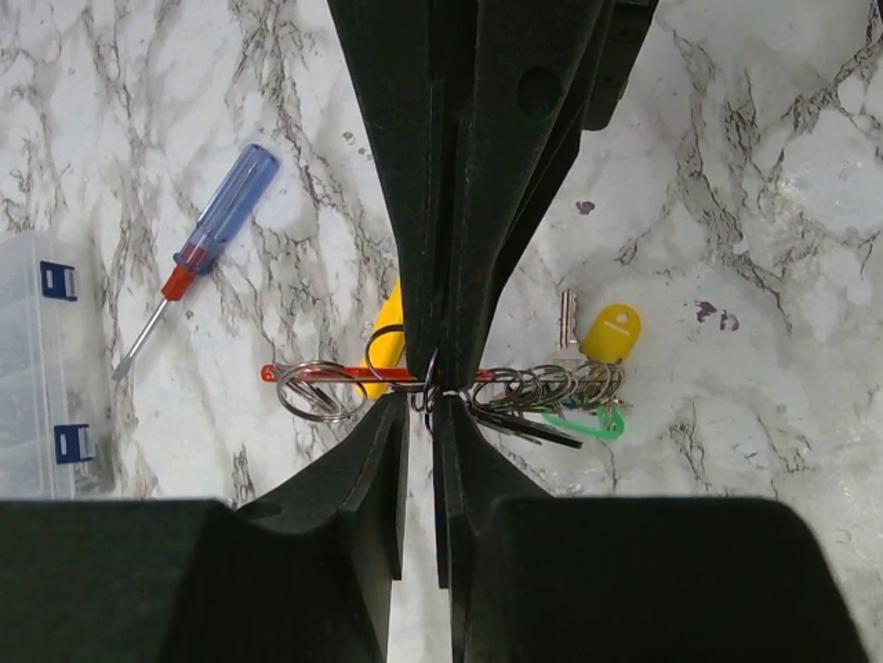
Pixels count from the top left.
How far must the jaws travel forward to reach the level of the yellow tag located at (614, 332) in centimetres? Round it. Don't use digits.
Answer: Nine centimetres
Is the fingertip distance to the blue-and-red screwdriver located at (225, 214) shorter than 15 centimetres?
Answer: No
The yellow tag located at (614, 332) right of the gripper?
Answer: Yes
